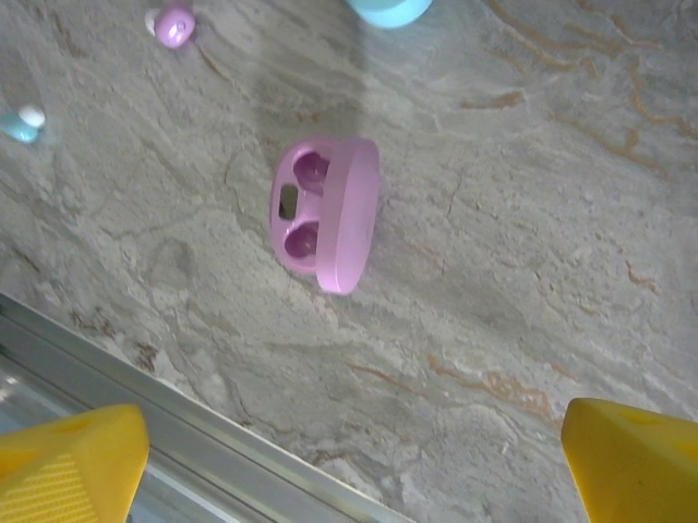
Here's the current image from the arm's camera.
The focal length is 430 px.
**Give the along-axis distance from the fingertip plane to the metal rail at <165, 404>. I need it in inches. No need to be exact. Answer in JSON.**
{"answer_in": 5}

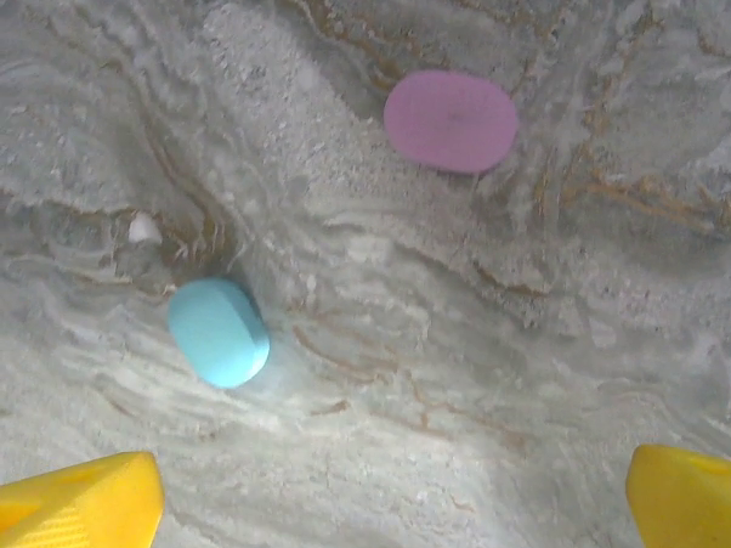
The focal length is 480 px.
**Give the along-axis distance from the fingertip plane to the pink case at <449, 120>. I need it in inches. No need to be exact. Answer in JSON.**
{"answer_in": 6}

